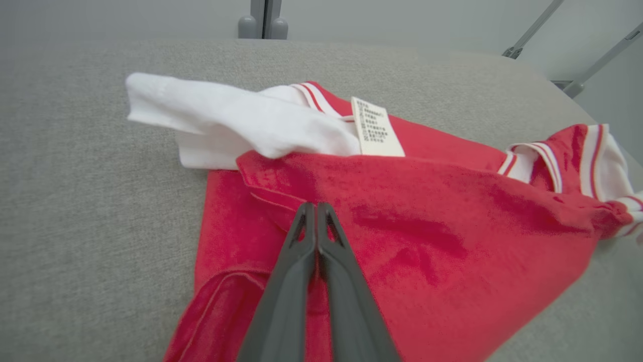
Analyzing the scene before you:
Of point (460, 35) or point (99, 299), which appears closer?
point (99, 299)

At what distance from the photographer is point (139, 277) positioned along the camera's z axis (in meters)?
0.11

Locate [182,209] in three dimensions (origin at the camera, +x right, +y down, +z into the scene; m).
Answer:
(-0.079, 0.010, 0.136)

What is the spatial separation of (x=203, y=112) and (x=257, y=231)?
0.06 meters

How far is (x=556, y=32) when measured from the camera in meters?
0.94

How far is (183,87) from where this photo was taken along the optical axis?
0.335 feet

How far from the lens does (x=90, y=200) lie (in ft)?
0.41

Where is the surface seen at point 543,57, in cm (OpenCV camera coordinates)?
(100.8, -61.6, 106.6)

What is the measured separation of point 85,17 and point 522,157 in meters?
0.68

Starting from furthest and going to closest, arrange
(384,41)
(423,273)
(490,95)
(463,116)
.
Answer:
(384,41) > (490,95) > (463,116) > (423,273)

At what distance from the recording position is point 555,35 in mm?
961

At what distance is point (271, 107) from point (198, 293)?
0.09m

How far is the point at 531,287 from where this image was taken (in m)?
0.16

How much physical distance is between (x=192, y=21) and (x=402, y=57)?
42.7 centimetres

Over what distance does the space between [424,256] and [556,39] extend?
143.4 centimetres

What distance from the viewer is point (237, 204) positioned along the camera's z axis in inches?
5.49

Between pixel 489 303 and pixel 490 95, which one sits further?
pixel 490 95

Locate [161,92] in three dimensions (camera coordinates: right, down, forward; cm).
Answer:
(-6.8, -4.2, 10.1)

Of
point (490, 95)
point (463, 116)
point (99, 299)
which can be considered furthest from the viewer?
point (490, 95)

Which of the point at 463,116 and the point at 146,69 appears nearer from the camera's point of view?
the point at 146,69

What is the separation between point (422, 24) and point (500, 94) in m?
0.47

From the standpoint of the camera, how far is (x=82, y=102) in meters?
0.16

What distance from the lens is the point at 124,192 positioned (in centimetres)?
13.3
